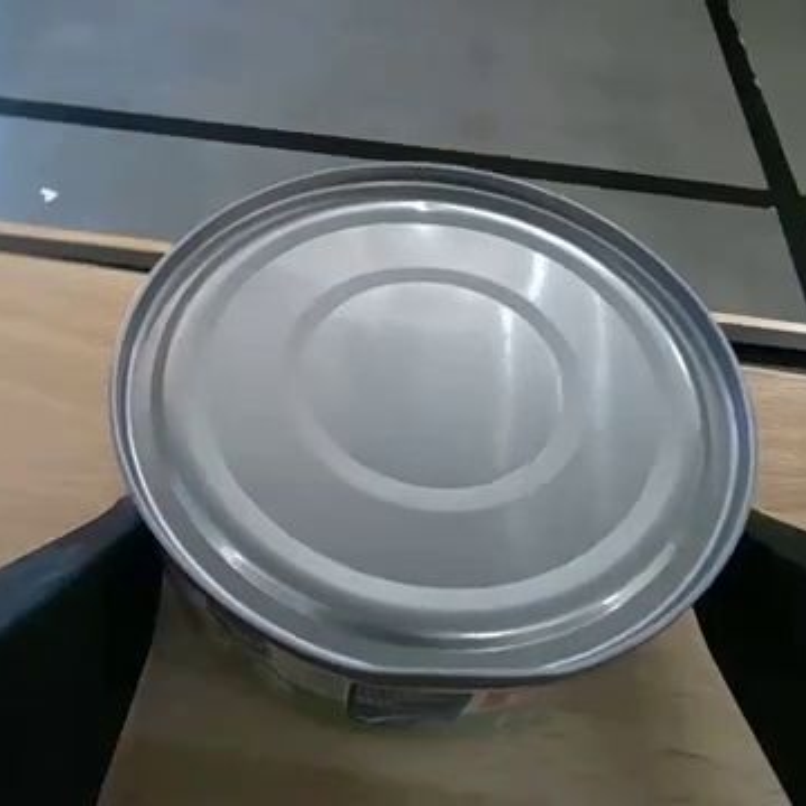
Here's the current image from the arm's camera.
The straight-line distance between the gripper tips and the can at <435, 444> is 2.1 cm.
